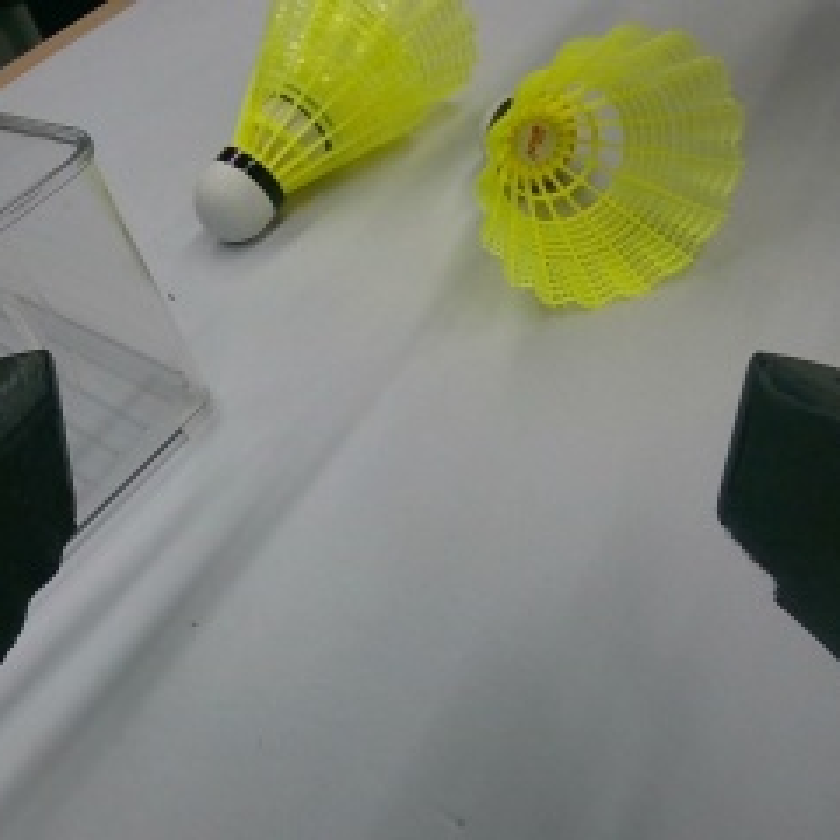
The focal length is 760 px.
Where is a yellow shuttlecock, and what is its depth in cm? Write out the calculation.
Pixel: (610, 173)
Edge pixels: (549, 69), (677, 270)
Size in pixels = sqrt((677 - 549)^2 + (270 - 69)^2) = 238 px
True size ≈ 6.1 cm
Depth = focal length * true size / size in pixels = 760 * 6.1 / 238 = 19.5 cm
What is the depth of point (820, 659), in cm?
13.0
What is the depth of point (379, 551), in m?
0.166
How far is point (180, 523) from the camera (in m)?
0.184
